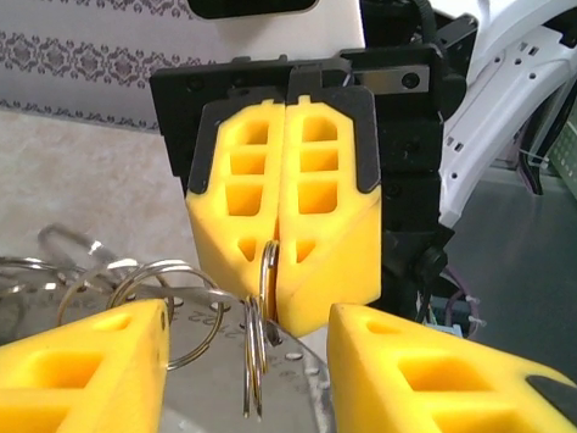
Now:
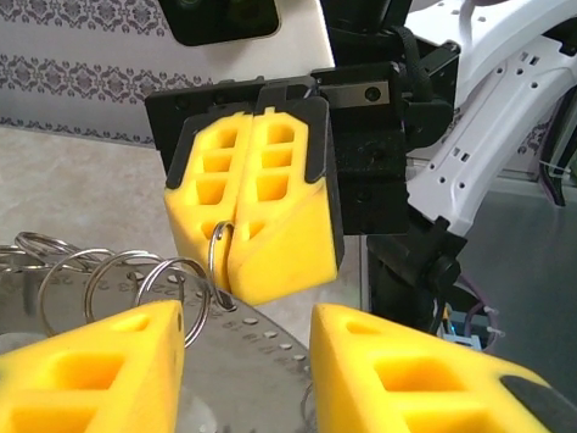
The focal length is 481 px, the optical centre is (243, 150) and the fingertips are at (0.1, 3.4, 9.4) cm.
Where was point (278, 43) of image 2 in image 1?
[306, 18]
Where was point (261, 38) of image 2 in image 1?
[290, 13]
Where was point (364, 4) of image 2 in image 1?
out of view
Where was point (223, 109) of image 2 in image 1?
[246, 94]
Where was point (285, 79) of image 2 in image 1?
[316, 62]
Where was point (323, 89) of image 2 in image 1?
[357, 74]
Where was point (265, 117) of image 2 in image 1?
[300, 108]
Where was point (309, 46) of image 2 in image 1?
[339, 23]
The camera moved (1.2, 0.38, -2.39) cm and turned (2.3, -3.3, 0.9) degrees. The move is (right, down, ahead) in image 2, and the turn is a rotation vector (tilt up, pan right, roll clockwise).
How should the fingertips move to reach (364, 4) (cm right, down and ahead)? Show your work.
Same point in image 1: out of view, so can't triangulate
Estimated depth: about 24.0 cm
Right of the camera = (x - centre x) * depth / focal length = (364 - 243) * 24.0 / 481 = 6.0 cm
Down from the camera = (y - centre y) * depth / focal length = (4 - 150) * 24.0 / 481 = -7.3 cm
From the fingertips = (right, down, depth) - fingertips = (6.0, -7.3, 24.0) - (0.1, 3.4, 9.4) = (5.9, -10.7, 14.6) cm
Between the fingers? no
